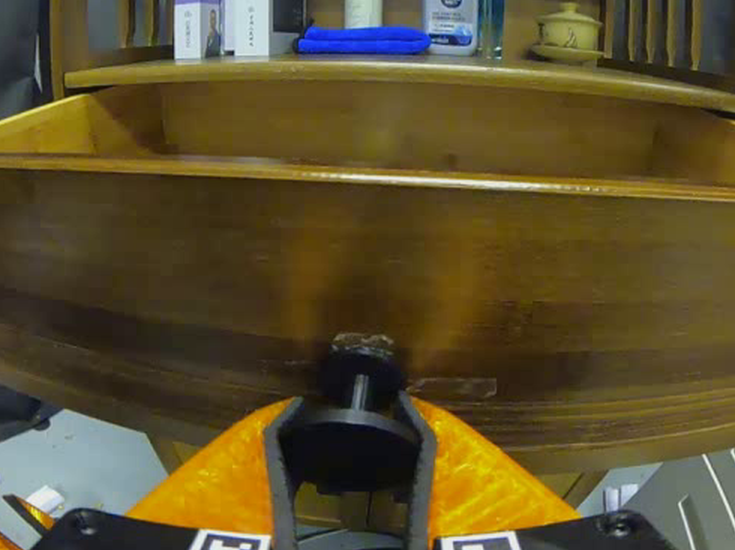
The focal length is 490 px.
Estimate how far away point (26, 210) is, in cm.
13.9
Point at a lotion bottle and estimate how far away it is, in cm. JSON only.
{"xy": [450, 5], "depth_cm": 48.0}
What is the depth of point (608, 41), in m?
0.538
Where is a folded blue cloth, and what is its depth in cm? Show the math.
Pixel: (363, 39)
Endpoints: (297, 41), (431, 41)
Size in pixels = 431 - 297 = 134 px
Actual size ≈ 13.3 cm
Distance from the camera = focal length × actual size / size in pixels = 490 × 13.3 / 134 = 48.6 cm
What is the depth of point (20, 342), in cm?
16.5
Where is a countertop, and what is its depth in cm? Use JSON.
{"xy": [413, 74], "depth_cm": 30.1}
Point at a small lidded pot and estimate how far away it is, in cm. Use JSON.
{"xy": [567, 33], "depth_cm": 47.8}
